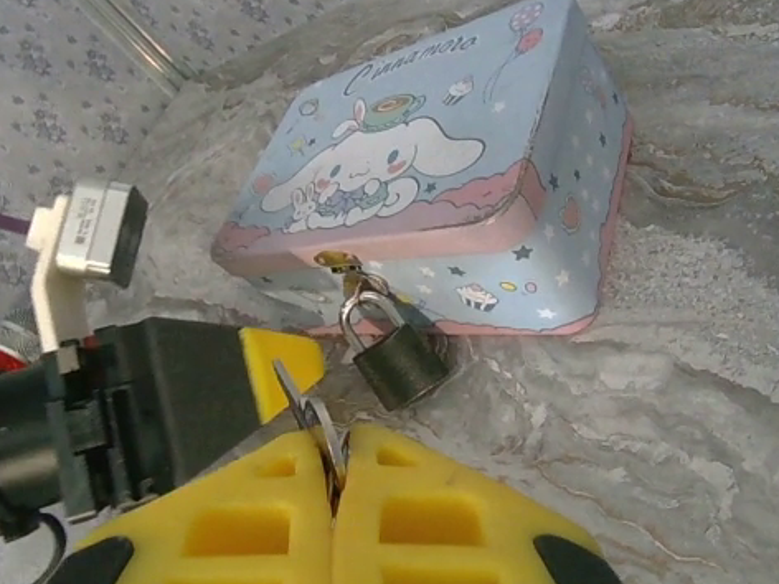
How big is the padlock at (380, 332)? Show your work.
Real size ≈ 5.1 cm
Endpoints: (354, 294), (424, 395)
Size in pixels = √((424 - 354)² + (395 - 294)²) = 123 px
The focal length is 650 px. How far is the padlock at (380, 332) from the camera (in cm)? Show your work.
Distance = focal length × real size / size in pixels = 650 × 5.1 / 123 = 27.0 cm
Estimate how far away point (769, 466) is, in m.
0.18
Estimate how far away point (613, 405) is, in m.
0.22
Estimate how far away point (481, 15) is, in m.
0.47
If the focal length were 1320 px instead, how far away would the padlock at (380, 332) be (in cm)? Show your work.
Distance = focal length × real size / size in pixels = 1320 × 5.1 / 123 = 54.7 cm
